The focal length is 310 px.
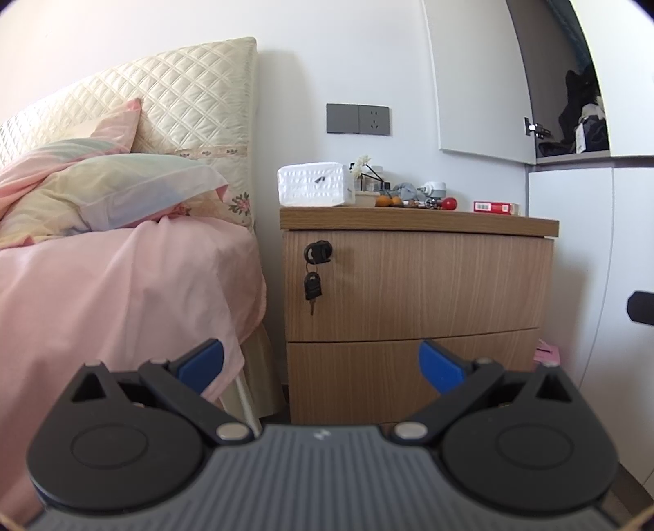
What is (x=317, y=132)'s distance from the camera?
725 millimetres

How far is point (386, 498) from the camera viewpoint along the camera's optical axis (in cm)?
4.0

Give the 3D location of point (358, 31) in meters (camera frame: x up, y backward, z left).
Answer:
(0.689, -0.658, -0.094)

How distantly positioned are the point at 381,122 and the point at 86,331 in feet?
2.58

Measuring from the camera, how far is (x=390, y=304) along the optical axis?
36.5 centimetres

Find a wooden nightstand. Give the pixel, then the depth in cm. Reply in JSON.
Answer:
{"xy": [417, 286], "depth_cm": 36.1}

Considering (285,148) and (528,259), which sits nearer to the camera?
(528,259)

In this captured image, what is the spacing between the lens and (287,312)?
0.37 metres

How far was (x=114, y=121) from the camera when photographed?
1.652ft

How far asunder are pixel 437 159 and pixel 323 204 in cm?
53.9

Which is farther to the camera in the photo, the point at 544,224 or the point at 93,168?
the point at 544,224

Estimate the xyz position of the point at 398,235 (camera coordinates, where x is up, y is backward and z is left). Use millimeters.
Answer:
(42, -347, -86)

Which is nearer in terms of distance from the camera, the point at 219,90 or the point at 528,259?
the point at 528,259

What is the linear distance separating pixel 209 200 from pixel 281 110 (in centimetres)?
31.5

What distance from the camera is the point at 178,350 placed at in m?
0.22

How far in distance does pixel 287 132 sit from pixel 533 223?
0.62 m

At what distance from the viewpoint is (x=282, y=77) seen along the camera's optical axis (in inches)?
27.00

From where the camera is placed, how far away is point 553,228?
0.34m

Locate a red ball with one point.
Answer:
(450, 204)

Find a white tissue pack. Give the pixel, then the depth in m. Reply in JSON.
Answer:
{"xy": [315, 184], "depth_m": 0.372}

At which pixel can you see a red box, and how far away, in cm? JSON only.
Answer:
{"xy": [496, 206], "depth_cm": 47.8}
